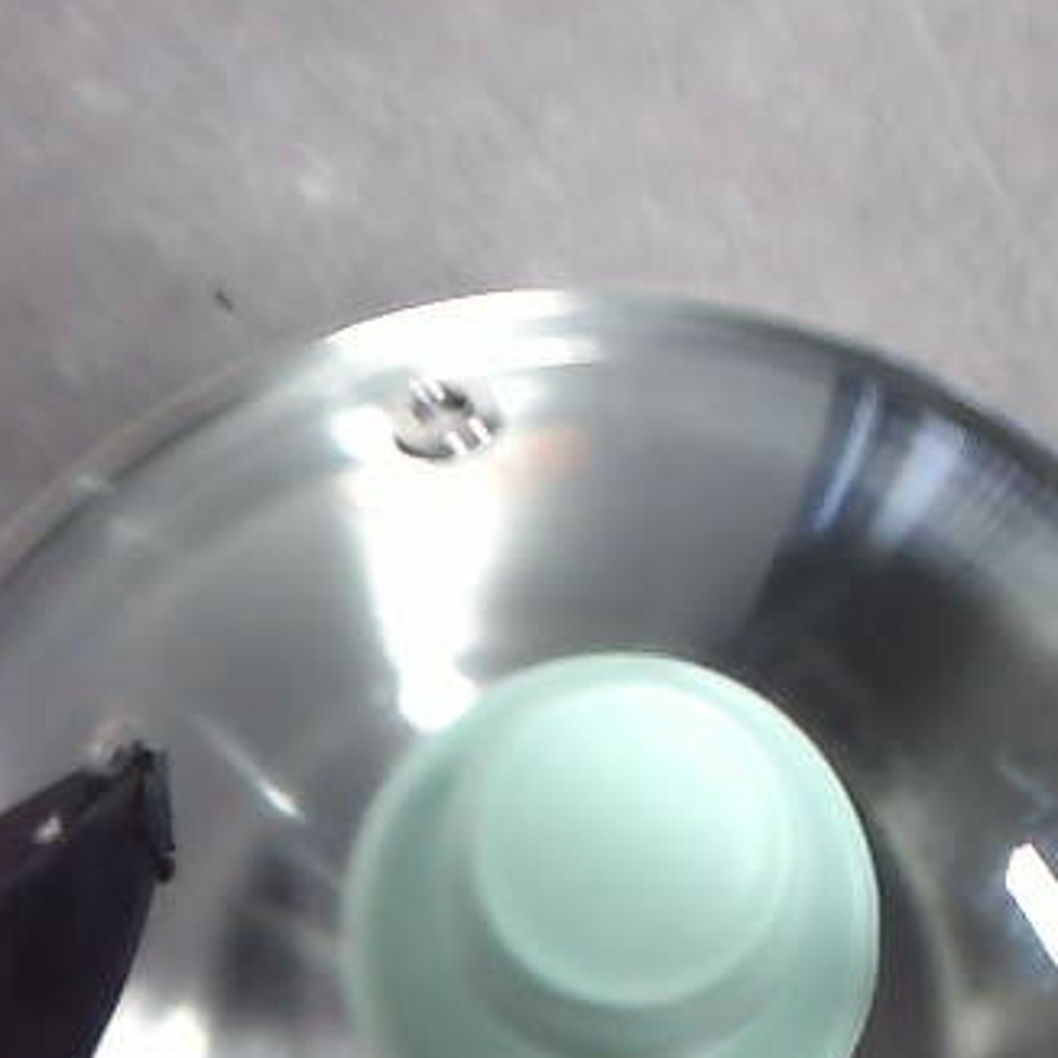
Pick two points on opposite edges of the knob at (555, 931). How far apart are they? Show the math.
Actual size ~ 5.0 cm
Opposite edges: (342, 931), (881, 931)
Apparent size = 881 - 342 = 539 px
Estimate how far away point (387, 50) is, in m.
0.392
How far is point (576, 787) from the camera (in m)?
0.119
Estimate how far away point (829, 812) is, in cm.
13.7
